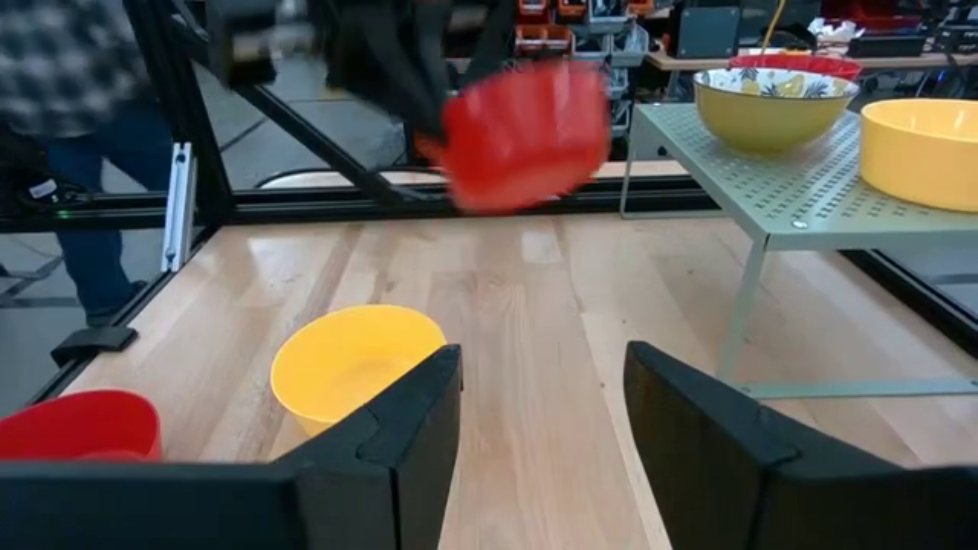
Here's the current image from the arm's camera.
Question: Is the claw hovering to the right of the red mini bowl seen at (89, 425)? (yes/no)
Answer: yes

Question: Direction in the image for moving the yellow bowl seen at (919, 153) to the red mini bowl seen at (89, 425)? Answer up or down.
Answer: down

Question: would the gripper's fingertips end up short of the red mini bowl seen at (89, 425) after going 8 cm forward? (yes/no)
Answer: yes

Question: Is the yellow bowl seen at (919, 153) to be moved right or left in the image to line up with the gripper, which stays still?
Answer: left

